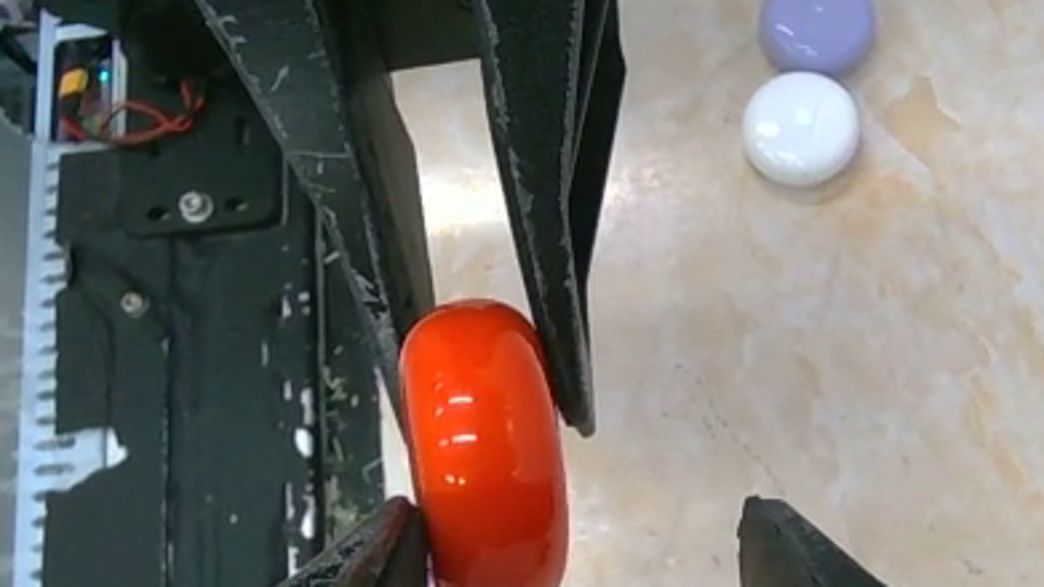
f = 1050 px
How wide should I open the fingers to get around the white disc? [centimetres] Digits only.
4.7
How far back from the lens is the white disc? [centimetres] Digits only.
43.0
